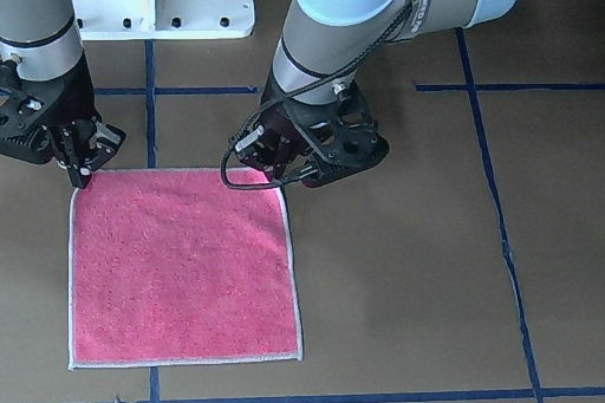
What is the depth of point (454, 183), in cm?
96.1
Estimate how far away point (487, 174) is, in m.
0.97
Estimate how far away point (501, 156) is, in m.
0.98
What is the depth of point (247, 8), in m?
1.03
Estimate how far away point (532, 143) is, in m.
0.99
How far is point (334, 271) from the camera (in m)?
0.91
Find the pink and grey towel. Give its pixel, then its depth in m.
(167, 266), 0.896 m
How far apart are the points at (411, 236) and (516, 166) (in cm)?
17.0
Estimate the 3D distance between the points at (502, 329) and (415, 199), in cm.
18.2
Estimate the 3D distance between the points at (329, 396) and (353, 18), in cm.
38.1
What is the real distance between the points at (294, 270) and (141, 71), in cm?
32.5
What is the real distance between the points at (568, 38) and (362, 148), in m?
0.50
